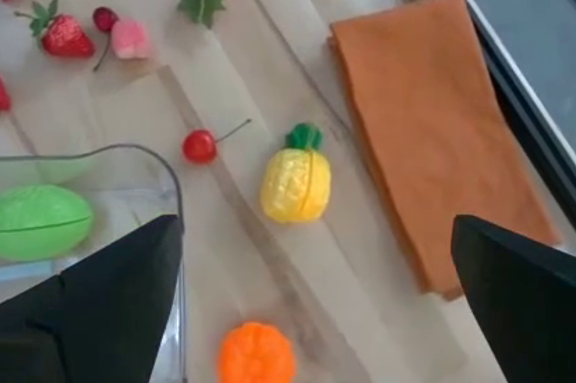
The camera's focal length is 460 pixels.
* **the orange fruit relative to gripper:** Left 31 mm, then down 170 mm, then forward 130 mm
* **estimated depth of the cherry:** 332 mm
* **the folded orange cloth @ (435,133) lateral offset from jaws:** Right 108 mm
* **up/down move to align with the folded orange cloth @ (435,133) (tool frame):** Down 55 mm
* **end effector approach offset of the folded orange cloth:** 258 mm
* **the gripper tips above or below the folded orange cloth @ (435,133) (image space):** Below
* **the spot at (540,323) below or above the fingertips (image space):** Below
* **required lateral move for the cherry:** Left
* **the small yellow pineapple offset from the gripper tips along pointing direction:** 190 mm
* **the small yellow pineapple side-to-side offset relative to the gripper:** Left 4 mm
